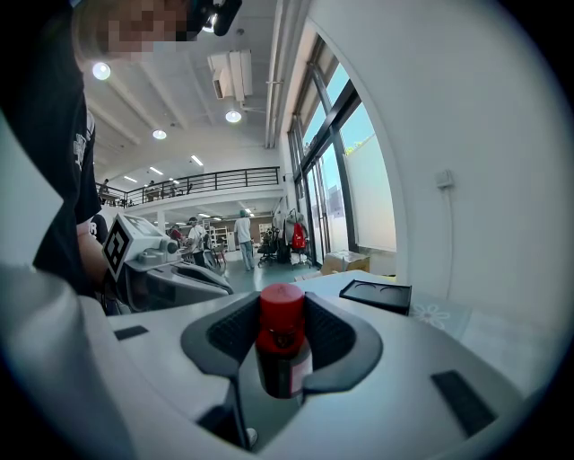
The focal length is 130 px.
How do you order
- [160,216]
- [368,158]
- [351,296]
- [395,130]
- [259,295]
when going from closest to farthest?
[259,295], [351,296], [395,130], [368,158], [160,216]

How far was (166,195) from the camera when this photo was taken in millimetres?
4255

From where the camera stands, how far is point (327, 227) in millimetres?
2537

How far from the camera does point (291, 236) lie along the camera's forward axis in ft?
10.629

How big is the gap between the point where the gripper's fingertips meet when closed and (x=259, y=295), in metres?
0.019

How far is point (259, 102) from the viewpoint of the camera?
11.400ft

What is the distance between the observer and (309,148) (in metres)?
2.647

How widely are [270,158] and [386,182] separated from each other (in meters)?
4.577

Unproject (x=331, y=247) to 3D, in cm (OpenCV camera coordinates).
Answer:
(88.1, 39.8, 246.4)

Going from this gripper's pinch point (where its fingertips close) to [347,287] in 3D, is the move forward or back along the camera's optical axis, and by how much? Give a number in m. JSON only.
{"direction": "forward", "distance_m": 0.379}

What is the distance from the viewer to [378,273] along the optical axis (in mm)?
1486

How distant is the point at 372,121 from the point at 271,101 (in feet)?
12.926

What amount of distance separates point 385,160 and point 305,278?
1417mm

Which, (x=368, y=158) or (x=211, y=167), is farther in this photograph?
(x=211, y=167)

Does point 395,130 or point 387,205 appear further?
point 387,205

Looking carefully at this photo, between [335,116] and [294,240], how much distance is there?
2526 millimetres

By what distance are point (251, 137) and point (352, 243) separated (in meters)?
5.150

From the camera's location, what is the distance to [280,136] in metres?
4.139

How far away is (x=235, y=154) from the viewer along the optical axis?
4.557 meters

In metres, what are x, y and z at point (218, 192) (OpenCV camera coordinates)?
(-2.336, -1.188, 4.406)

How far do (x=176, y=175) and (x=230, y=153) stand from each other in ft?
7.557

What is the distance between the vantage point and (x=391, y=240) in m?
1.162

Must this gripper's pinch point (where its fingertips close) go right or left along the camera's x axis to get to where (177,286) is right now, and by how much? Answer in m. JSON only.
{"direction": "left", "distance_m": 0.115}

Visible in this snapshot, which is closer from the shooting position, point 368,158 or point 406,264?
point 406,264

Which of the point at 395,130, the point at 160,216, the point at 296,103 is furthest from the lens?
the point at 160,216

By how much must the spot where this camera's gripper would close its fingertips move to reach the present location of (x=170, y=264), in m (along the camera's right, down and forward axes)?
(-0.159, 0.002, 0.052)

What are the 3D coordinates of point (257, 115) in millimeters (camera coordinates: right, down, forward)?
(-968, -3988, 4009)
